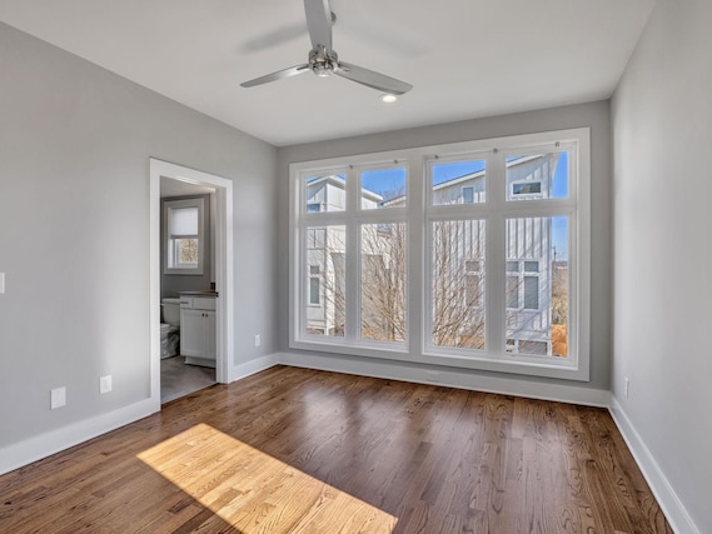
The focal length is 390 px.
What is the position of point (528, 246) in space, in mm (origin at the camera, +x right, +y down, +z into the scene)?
(1626, -188, 3656)

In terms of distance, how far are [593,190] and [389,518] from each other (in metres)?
3.03

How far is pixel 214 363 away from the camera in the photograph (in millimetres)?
4748

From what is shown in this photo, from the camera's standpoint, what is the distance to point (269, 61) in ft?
9.00

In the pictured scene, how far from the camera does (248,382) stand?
4.07 metres

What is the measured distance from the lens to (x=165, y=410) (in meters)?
3.31

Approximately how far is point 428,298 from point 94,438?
9.88ft

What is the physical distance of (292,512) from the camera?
1.95m

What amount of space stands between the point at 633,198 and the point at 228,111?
3.36 metres

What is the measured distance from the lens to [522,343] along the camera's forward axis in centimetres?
369

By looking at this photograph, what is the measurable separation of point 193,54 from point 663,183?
2.93 m

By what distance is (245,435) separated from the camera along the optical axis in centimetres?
282

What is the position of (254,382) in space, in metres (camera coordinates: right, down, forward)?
(-1.04, 1.19, 4.07)

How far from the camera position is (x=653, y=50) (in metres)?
2.13

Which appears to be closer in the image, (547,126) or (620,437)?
(620,437)

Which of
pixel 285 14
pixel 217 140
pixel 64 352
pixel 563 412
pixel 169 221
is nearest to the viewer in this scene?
pixel 285 14

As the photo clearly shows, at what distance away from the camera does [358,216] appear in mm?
4426

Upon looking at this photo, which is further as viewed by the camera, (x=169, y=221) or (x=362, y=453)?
(x=169, y=221)

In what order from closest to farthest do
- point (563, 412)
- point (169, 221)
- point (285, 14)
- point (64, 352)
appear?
point (285, 14) → point (64, 352) → point (563, 412) → point (169, 221)

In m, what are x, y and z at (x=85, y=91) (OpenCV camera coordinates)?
(-1.87, -1.21, 2.76)

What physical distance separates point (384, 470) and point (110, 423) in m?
2.05

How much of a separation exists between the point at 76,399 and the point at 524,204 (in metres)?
3.91
